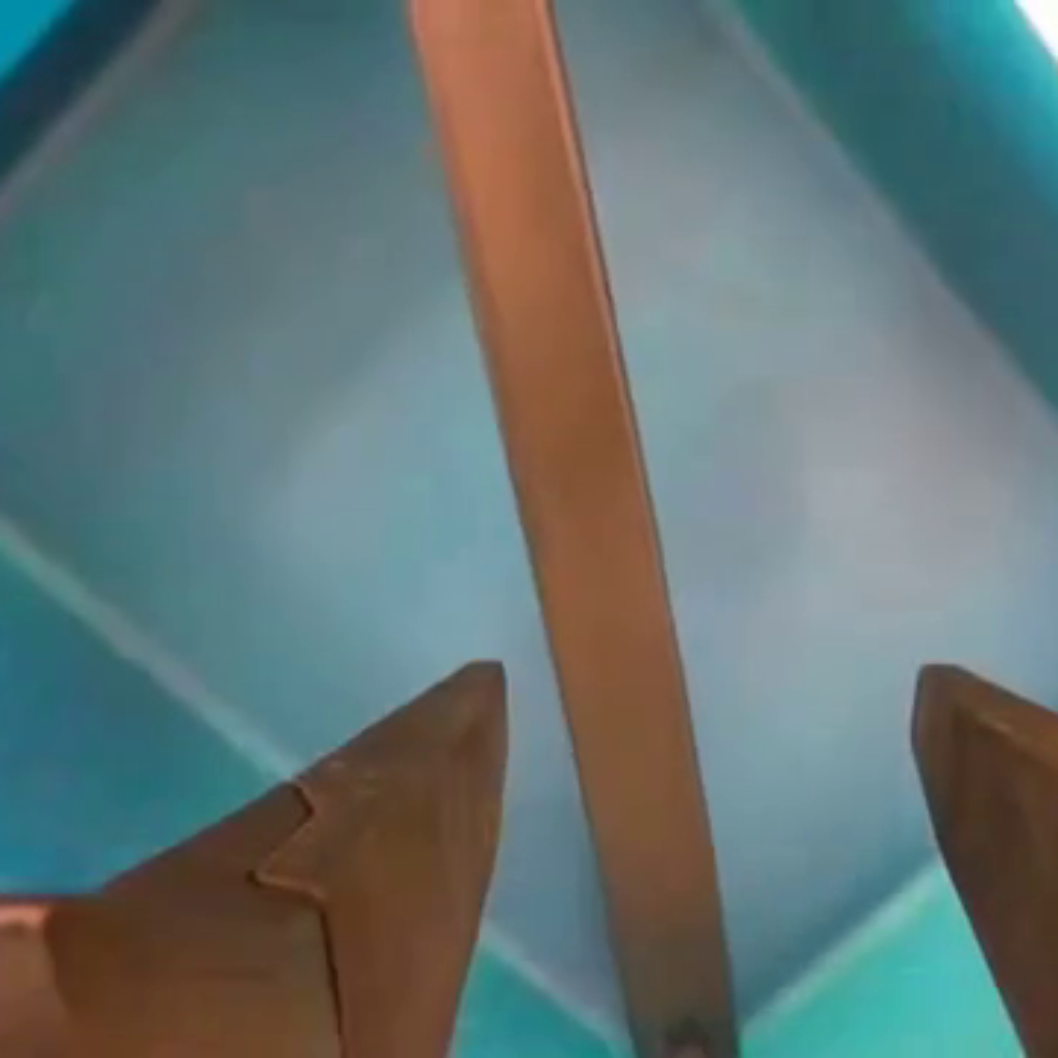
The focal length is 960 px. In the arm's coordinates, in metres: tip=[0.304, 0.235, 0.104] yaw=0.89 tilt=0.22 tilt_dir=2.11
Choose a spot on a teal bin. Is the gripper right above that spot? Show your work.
Teal bin: at (101, 539)
Spot straight below the gripper: (646, 567)
Offset right in the image ≈ -0.108 m
Offset up in the image ≈ 0.008 m
Image right, in the arm's axes = (cos(yaw), sin(yaw)) = (cos(0.89), sin(0.89)) = (0.629, 0.777)
Image up, in the arm's axes = (-sin(yaw), cos(yaw)) = (-0.777, 0.629)
Move = offset right × image right + offset up × image up = -0.108 × (0.629, 0.777) + 0.008 × (-0.777, 0.629) = (-0.074, -0.079) m
Goal = tip + move = (0.304, 0.235) + (-0.074, -0.079) = (0.230, 0.156) m
Distance to move = √((-0.074)² + (-0.079)²) = 0.108 m
Lined up (within 0.02 m)? 0.108 ≥ 0.02, so no
